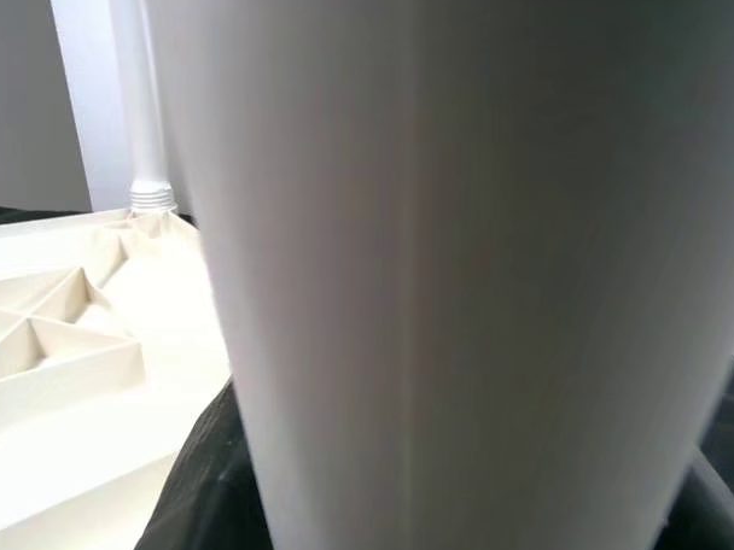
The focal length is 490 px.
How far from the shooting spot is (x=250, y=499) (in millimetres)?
64

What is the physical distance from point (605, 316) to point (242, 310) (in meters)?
0.043

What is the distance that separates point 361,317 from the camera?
0.053m

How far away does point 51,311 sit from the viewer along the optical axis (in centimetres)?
37.9

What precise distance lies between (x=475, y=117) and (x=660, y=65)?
17 mm

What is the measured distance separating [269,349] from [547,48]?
0.045 m

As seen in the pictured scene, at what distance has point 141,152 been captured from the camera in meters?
0.588

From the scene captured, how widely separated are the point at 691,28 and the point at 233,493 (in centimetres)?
6.9

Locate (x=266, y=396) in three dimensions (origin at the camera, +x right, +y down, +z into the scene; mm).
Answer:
(-13, 16, 64)

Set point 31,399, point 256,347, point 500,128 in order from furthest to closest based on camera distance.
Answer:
point 31,399 > point 256,347 > point 500,128

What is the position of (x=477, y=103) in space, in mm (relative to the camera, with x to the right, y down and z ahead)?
(10, -15, 43)

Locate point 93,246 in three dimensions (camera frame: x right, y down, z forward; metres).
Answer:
(-0.275, -0.029, 0.494)

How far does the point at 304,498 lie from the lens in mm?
65

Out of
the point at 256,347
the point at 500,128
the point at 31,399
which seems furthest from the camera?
the point at 31,399

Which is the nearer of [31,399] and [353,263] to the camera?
[353,263]

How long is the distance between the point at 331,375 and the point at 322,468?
14 millimetres

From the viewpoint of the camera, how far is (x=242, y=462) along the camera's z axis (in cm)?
6.4

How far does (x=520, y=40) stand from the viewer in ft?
0.135

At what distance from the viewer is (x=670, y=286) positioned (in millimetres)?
51

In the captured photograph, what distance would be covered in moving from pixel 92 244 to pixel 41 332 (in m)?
0.167

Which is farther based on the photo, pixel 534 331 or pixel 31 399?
pixel 31 399

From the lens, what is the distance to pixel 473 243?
0.153 ft
